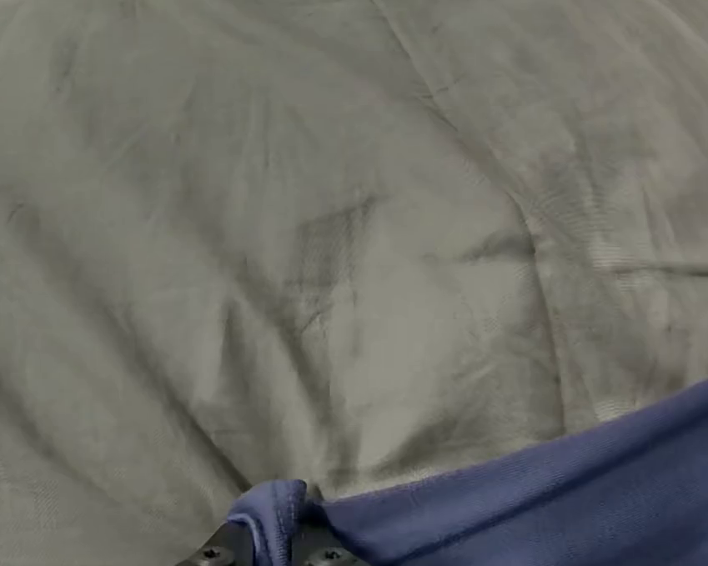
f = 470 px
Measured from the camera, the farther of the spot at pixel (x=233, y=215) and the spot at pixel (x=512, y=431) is the spot at pixel (x=233, y=215).
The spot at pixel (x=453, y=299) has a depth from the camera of 11.4 centimeters.
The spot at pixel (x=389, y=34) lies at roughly 18.0 centimeters from the camera.
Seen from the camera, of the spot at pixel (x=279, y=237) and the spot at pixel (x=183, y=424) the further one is the spot at pixel (x=279, y=237).
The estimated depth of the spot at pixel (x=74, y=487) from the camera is 8.3 centimeters.
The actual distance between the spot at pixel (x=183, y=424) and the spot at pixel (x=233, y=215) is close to 5.7 centimeters.
